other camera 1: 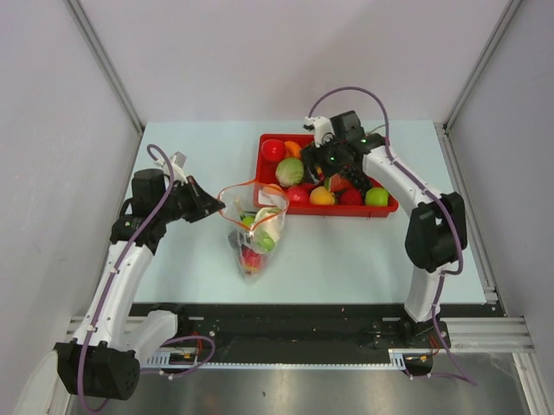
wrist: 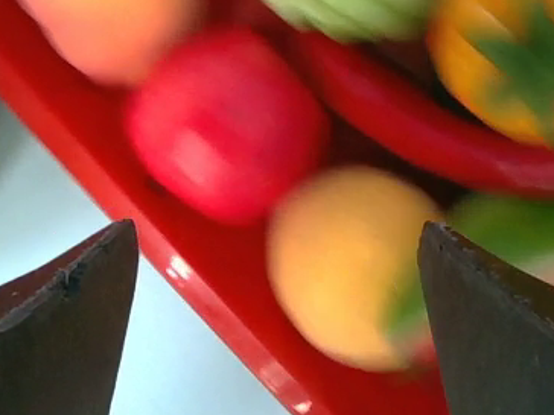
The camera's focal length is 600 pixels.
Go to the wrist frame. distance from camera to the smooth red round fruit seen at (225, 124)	21.9cm
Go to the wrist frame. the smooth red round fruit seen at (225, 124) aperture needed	7.0cm
